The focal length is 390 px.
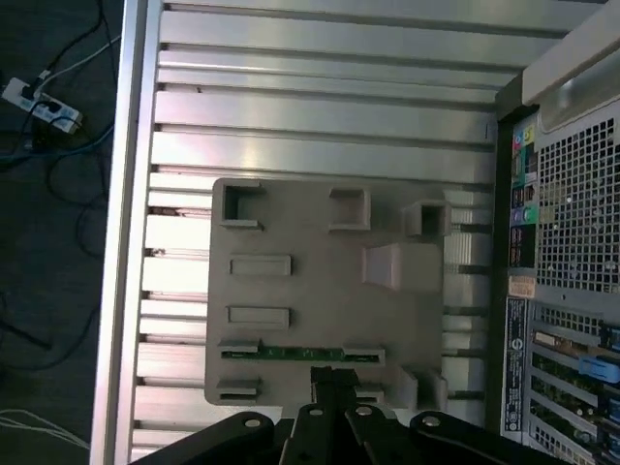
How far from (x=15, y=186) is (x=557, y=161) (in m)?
1.372

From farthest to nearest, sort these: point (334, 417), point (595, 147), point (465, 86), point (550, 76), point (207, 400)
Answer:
point (465, 86), point (207, 400), point (550, 76), point (595, 147), point (334, 417)

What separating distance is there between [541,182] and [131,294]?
14.56 inches

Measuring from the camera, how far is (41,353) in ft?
3.716

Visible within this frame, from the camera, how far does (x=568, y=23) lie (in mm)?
375

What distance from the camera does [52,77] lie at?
1173mm

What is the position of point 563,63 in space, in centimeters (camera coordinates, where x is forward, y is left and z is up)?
(26.6, -17.9, 12.3)

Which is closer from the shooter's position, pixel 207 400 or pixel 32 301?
pixel 207 400

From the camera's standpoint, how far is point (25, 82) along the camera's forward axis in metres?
1.137

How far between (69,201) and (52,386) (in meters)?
0.556

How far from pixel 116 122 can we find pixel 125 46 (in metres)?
0.075

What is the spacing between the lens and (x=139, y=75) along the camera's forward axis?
0.365 meters

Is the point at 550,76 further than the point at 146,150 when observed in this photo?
No

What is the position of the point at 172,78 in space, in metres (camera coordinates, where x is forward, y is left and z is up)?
(0.365, 0.130, 0.153)

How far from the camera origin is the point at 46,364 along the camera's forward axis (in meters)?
1.133

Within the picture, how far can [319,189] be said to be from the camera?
0.356 metres

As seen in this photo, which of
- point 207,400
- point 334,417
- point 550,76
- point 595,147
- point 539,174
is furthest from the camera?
point 207,400

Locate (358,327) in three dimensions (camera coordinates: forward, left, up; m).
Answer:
(0.352, -0.046, -0.082)

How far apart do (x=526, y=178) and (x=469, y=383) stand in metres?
0.195

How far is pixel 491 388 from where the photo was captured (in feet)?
1.139

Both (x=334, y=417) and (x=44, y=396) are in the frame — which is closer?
(x=334, y=417)

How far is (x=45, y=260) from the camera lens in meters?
1.141

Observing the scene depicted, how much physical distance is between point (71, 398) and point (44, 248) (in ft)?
1.499
